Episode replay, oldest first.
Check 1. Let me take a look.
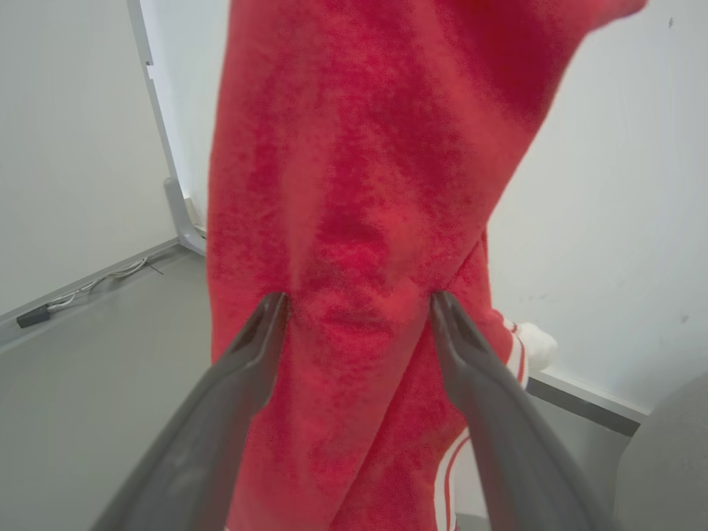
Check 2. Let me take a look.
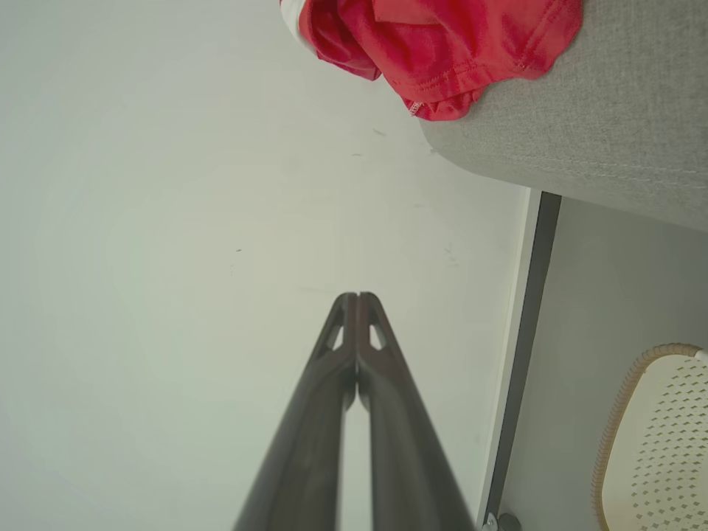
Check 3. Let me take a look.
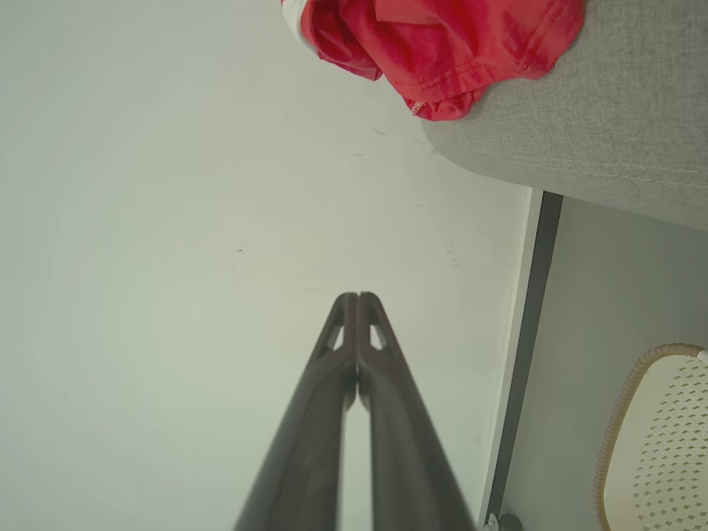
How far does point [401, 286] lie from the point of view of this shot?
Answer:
About 68.7 cm
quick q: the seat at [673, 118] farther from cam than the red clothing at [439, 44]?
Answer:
No
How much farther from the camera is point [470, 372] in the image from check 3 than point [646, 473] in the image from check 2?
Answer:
37.6 cm
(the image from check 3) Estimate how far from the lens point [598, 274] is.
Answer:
About 57.4 cm
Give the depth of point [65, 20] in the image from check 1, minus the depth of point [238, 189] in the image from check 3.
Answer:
9.4 cm
